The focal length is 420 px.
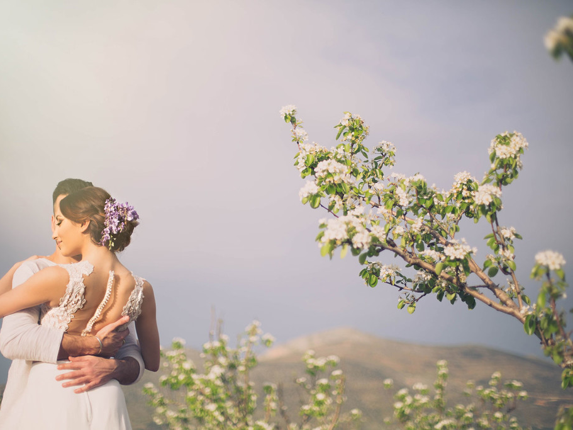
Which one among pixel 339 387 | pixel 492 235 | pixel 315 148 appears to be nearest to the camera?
pixel 492 235

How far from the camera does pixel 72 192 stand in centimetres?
217

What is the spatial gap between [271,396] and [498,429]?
8.81 feet

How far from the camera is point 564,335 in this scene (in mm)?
1599

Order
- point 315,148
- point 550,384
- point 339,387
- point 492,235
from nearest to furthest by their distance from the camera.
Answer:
point 492,235, point 315,148, point 339,387, point 550,384

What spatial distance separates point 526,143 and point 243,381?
14.6 ft

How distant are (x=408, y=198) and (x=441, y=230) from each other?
0.25 m

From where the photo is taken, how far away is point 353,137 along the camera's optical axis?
2.51 metres

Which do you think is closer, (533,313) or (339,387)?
(533,313)

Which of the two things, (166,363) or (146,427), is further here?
(146,427)

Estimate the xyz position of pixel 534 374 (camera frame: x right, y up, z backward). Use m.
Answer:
(4.98, -3.18, -8.53)

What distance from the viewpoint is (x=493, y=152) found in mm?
2032

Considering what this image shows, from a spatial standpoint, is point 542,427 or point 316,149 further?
point 542,427

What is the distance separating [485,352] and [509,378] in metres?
1.09

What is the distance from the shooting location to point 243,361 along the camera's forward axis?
451cm

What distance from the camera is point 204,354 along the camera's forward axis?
4765mm

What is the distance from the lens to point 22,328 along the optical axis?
68.6 inches

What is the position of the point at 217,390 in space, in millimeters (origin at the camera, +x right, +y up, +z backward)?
(-671, -1711, -4153)

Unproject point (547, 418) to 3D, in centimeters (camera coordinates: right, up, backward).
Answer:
(406, -317, -663)

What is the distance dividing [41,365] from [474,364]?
9.36 metres

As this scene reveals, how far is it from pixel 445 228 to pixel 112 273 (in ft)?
5.30

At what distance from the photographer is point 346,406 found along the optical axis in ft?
25.0

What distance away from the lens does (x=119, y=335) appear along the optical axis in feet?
6.51
